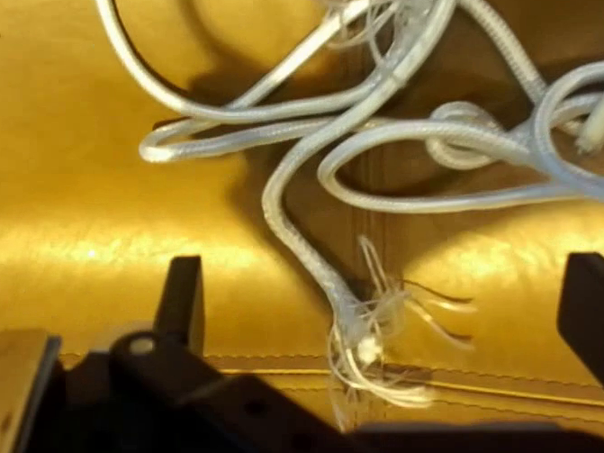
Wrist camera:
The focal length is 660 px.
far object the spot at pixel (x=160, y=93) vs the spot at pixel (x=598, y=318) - The spot at pixel (x=160, y=93)
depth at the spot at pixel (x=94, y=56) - 24.2 centimeters
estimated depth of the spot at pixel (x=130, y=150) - 25.7 centimeters
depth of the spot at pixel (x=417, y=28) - 22.1 centimeters
